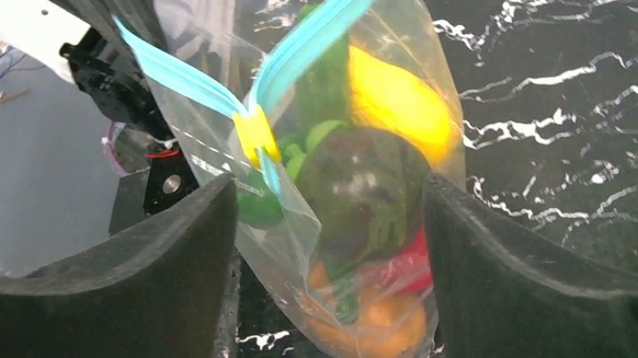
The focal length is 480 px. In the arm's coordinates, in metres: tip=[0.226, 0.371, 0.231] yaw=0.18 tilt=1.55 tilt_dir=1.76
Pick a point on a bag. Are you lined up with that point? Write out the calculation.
Bag: at (297, 72)
Spot straight below the gripper: (447, 341)
Gap right in the image ≈ 0.002 m
Gap up in the image ≈ 0.018 m
Image right, in the arm's axes = (cos(yaw), sin(yaw)) = (cos(0.18), sin(0.18)) = (0.984, 0.179)
Image up, in the arm's axes = (-sin(yaw), cos(yaw)) = (-0.179, 0.984)
Move = gap right × image right + gap up × image up = 0.002 × (0.984, 0.179) + 0.018 × (-0.179, 0.984) = (-0.001, 0.018) m
Goal = tip + move = (0.226, 0.371) + (-0.001, 0.018) = (0.225, 0.389) m
Length of the move = √((-0.001)² + 0.018²) = 0.018 m
Lined up (within 0.02 m)? 0.018 < 0.02, so yes
